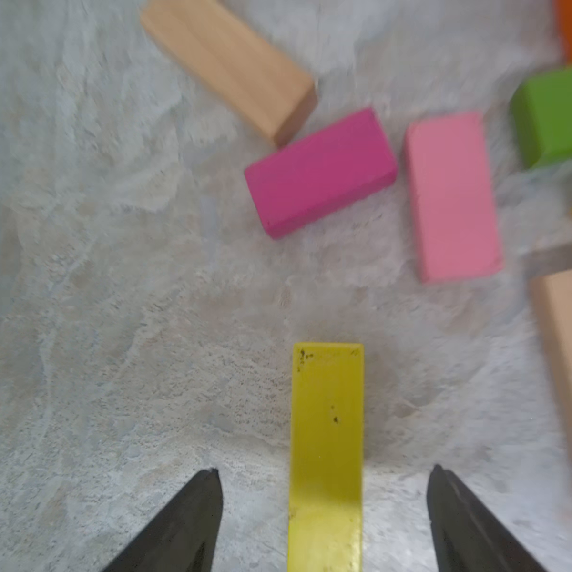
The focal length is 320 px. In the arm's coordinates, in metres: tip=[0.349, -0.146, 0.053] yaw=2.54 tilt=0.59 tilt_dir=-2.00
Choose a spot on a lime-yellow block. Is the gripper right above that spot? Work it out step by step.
Lime-yellow block: at (326, 413)
Spot straight below the gripper: (333, 451)
Gap right in the image ≈ -0.003 m
Gap up in the image ≈ 0.013 m
Image right, in the arm's axes = (cos(yaw), sin(yaw)) = (cos(2.54), sin(2.54)) = (-0.824, 0.566)
Image up, in the arm's axes = (-sin(yaw), cos(yaw)) = (-0.566, -0.824)
Move = gap right × image right + gap up × image up = -0.003 × (-0.824, 0.566) + 0.013 × (-0.566, -0.824) = (-0.005, -0.012) m
Target = tip + move = (0.349, -0.146) + (-0.005, -0.012) = (0.344, -0.158) m
Distance to move = √((-0.005)² + (-0.012)²) = 0.013 m
Lined up (within 0.02 m)? 0.013 < 0.02, so yes
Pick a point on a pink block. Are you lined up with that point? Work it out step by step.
Pink block: at (336, 165)
Spot straight below the gripper: (333, 451)
Gap right in the image ≈ 0.001 m
Gap up in the image ≈ 0.104 m
Image right, in the arm's axes = (cos(yaw), sin(yaw)) = (cos(2.54), sin(2.54)) = (-0.824, 0.566)
Image up, in the arm's axes = (-sin(yaw), cos(yaw)) = (-0.566, -0.824)
Move = gap right × image right + gap up × image up = 0.001 × (-0.824, 0.566) + 0.104 × (-0.566, -0.824) = (-0.060, -0.085) m
Target = tip + move = (0.349, -0.146) + (-0.060, -0.085) = (0.289, -0.231) m
Distance to move = √((-0.060)² + (-0.085)²) = 0.104 m
Lined up (within 0.02 m)? 0.104 ≥ 0.02, so no
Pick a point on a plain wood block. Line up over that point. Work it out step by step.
Plain wood block: at (215, 46)
Spot straight below the gripper: (333, 451)
Gap right in the image ≈ -0.051 m
Gap up in the image ≈ 0.158 m
Image right, in the arm's axes = (cos(yaw), sin(yaw)) = (cos(2.54), sin(2.54)) = (-0.824, 0.566)
Image up, in the arm's axes = (-sin(yaw), cos(yaw)) = (-0.566, -0.824)
Move = gap right × image right + gap up × image up = -0.051 × (-0.824, 0.566) + 0.158 × (-0.566, -0.824) = (-0.047, -0.159) m
Target = tip + move = (0.349, -0.146) + (-0.047, -0.159) = (0.302, -0.305) m
Distance to move = √((-0.047)² + (-0.159)²) = 0.166 m
Lined up before the move (within 0.02 m)? 0.166 ≥ 0.02, so no
